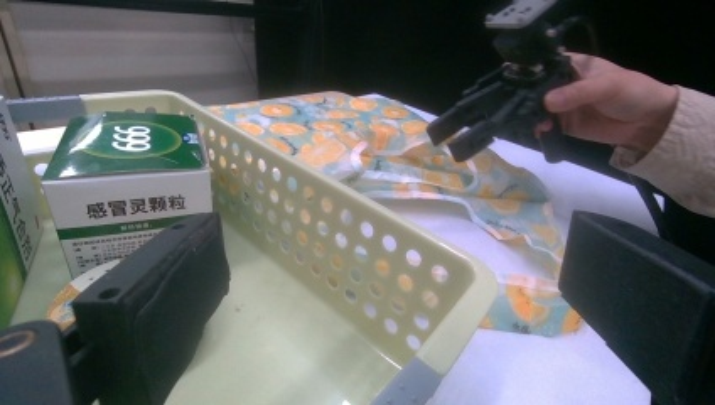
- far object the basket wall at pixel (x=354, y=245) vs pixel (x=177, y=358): The basket wall at pixel (x=354, y=245).
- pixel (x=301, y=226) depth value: 23.0cm.
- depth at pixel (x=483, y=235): 33.0cm.
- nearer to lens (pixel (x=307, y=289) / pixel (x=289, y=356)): Pixel (x=289, y=356).
